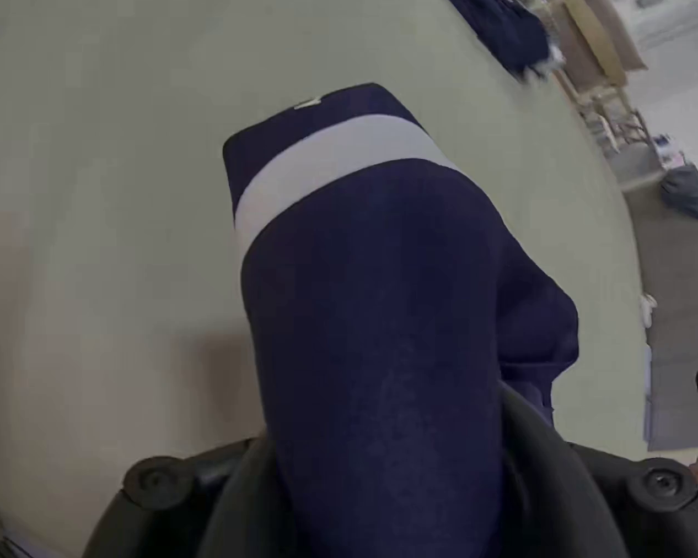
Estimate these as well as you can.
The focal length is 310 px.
Input: How far does the surface at <555, 157> lie from the point of view of this shot? Round it. Spell it out.
Output: Seventeen inches.
Input: From this vantage point, how far off is the surface at <161, 109>? Round it. Spell it out.
Output: Five inches.
Input: camera distance: the surface at <685, 229> less than the surface at <218, 296>? Yes or no?
Output: No.
Input: Checking: how far is the surface at <482, 4> from my camera right now? Round it. Spell it out.
Output: Thirteen inches.
